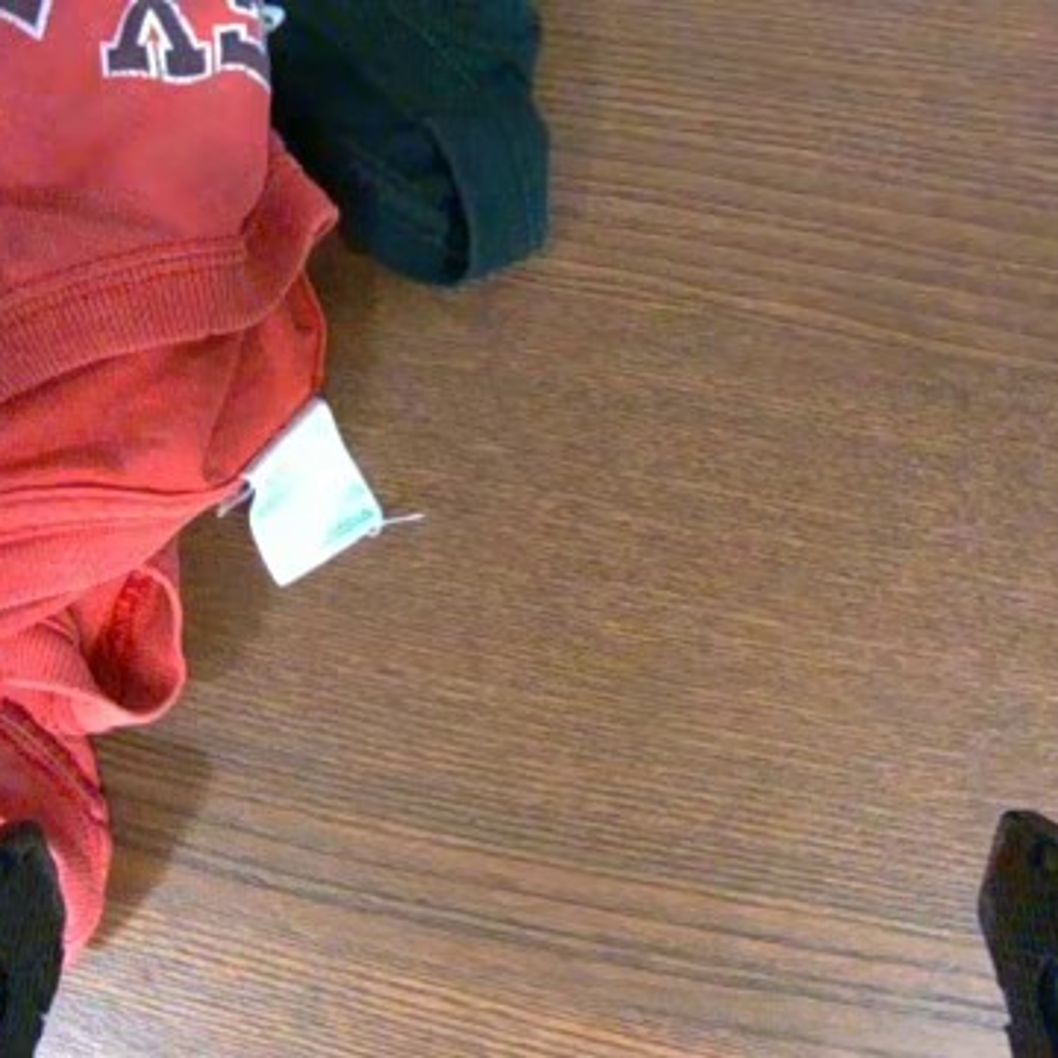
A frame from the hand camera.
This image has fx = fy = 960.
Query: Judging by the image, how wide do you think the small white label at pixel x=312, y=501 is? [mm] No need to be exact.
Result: 29
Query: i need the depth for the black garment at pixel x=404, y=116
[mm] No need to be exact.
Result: 233
